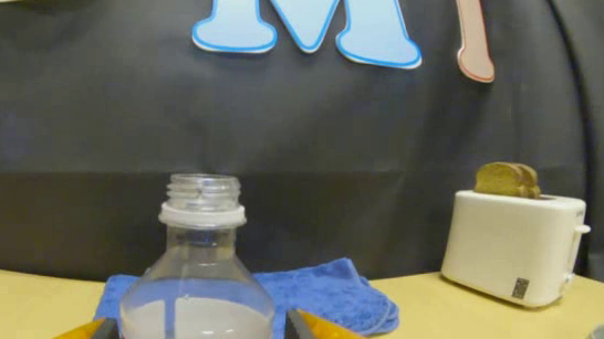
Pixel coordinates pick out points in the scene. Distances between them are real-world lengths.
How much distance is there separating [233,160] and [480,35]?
1.839 ft

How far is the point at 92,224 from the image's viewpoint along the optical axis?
380 millimetres

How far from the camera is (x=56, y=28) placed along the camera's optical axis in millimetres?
347

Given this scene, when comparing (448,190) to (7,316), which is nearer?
(7,316)

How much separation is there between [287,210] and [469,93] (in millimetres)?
428

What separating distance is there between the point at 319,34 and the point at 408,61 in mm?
161

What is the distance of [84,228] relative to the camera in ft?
1.232

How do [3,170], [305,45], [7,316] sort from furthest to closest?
[305,45] > [3,170] > [7,316]

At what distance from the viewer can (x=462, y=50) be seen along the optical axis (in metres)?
0.585

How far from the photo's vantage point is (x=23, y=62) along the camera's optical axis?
330mm

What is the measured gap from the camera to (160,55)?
1.327 ft

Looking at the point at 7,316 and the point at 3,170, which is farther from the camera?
the point at 3,170

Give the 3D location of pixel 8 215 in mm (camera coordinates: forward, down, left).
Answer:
(331, 71, 365)

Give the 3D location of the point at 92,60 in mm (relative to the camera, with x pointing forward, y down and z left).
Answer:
(369, -162, 255)

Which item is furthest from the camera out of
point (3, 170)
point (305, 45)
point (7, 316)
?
point (305, 45)

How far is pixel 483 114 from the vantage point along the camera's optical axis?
24.36 inches

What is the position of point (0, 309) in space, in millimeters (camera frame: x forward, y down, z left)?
(239, 174, 297)

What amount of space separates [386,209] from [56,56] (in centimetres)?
51.9

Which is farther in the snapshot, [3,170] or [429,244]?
[429,244]

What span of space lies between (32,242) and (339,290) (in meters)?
0.403

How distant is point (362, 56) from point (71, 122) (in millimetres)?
416

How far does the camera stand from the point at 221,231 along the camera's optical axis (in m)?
0.128

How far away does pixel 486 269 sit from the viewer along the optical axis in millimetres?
442
